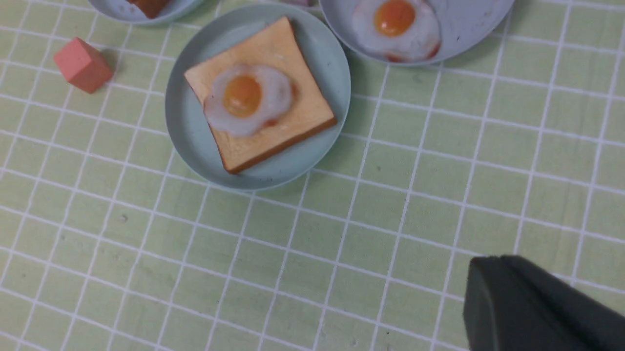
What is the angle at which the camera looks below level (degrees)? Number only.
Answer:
72
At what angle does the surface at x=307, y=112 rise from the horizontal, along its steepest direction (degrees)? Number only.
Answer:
1
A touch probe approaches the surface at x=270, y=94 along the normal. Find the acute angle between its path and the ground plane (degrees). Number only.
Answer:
87
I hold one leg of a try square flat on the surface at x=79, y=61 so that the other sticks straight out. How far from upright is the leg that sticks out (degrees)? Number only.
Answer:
3
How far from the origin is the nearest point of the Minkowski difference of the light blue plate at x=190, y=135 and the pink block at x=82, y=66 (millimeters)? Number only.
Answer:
81
